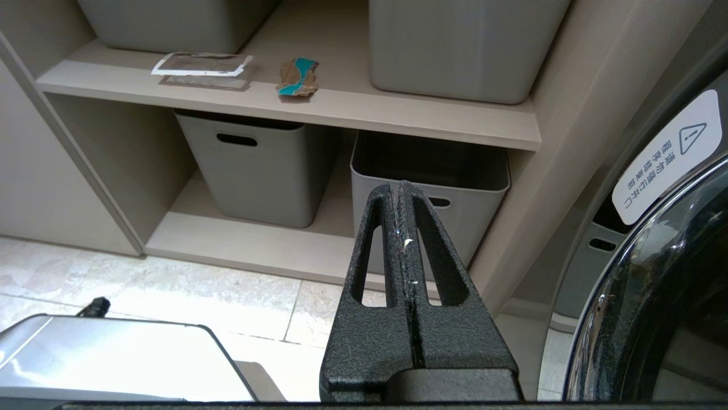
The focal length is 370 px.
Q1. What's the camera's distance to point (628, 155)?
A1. 29.0 cm

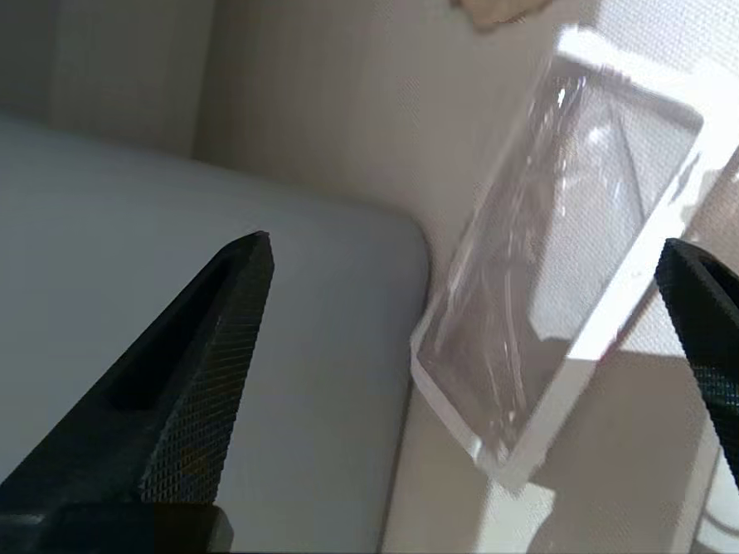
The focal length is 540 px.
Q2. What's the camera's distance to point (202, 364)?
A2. 8.8 cm

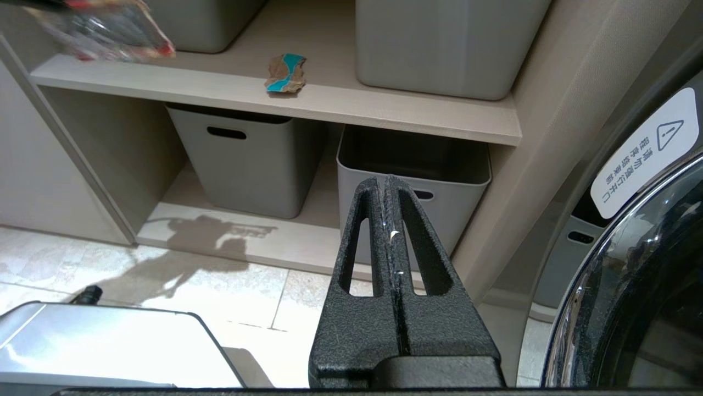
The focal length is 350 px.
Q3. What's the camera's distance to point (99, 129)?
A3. 66.6 cm

